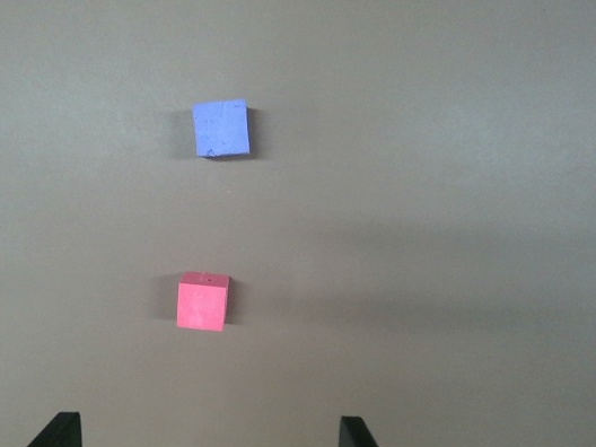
Prompt: Scanning this photo from bottom to top, which do you reach first, the red-pink cube @ [203, 290] or the purple-blue cube @ [220, 121]?
A. the red-pink cube B. the purple-blue cube
Response: A

Prompt: If the robot collected items in top-down order as shown in the photo, which of the purple-blue cube @ [220, 121] or the red-pink cube @ [203, 290] would be collected later?
A. the purple-blue cube B. the red-pink cube
Response: B

